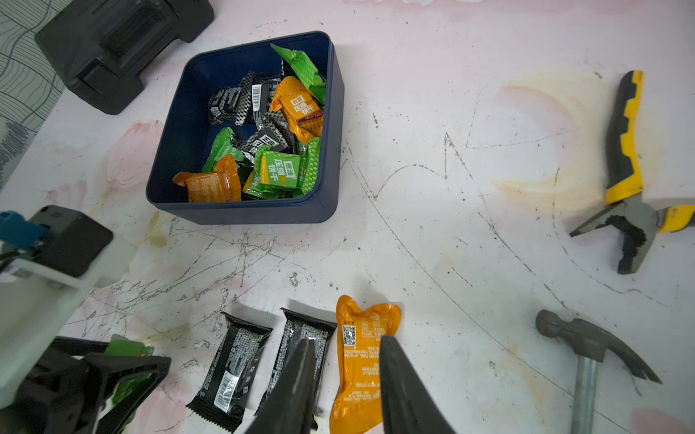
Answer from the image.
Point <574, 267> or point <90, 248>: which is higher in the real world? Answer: point <90, 248>
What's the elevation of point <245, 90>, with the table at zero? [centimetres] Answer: 3.2
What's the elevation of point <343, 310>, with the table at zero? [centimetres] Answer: 3.0
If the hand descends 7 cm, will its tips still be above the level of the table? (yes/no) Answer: yes
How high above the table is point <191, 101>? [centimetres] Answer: 4.2
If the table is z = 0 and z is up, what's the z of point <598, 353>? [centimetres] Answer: 1.5
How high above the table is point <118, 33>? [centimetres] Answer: 5.4
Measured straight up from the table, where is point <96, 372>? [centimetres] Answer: 10.0
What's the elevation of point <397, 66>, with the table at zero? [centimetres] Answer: 0.0
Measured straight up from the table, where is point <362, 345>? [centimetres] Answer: 2.9
